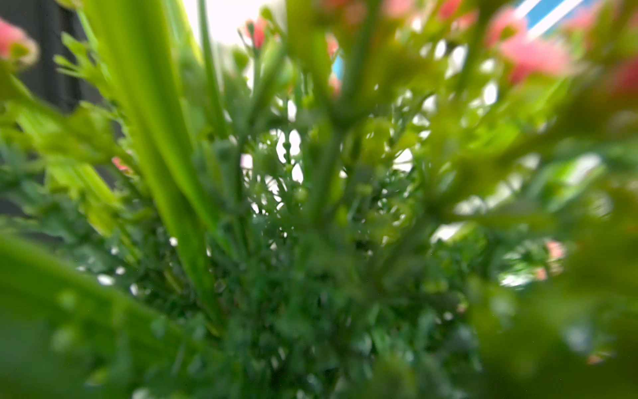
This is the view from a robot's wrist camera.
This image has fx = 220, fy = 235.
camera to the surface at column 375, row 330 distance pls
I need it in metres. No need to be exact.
0.08 m
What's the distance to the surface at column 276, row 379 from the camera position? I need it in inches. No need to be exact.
4 in
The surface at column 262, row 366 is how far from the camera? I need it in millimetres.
69 mm
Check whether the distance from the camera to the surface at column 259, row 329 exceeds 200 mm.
No
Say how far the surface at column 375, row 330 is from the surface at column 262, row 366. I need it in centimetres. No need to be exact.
4 cm
